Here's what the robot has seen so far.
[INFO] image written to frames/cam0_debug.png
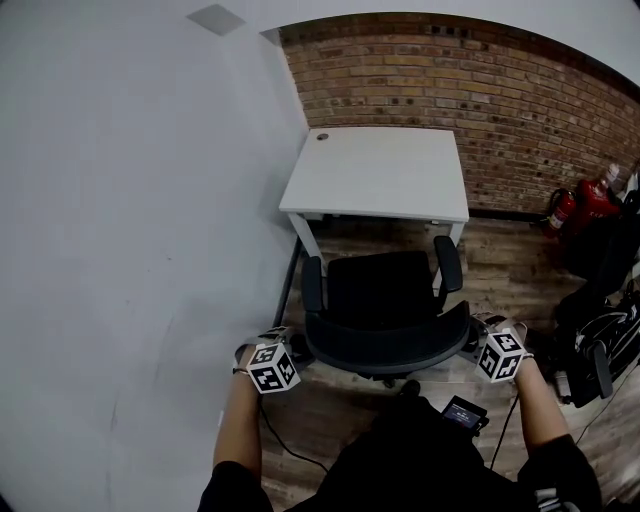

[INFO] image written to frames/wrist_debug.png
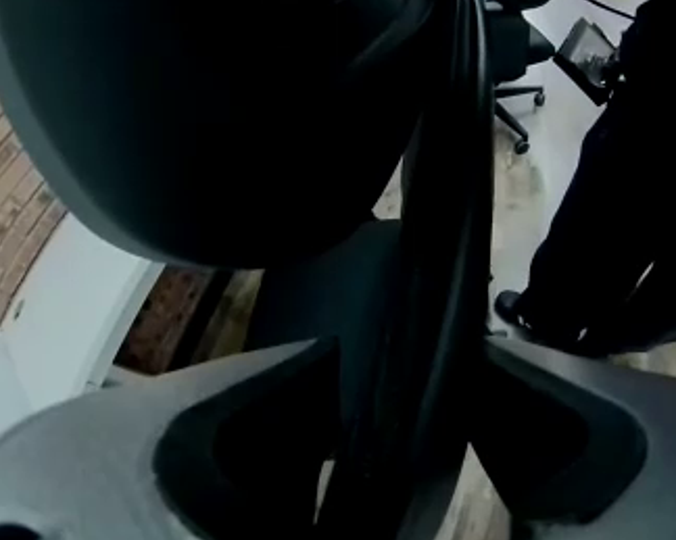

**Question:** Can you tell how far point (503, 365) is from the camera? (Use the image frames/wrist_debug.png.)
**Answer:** 0.09 m.

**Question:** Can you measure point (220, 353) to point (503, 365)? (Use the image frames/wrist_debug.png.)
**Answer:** 1.51 m.

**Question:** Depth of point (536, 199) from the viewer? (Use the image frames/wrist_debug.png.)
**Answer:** 1.11 m.

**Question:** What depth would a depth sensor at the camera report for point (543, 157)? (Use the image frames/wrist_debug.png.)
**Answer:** 1.16 m.

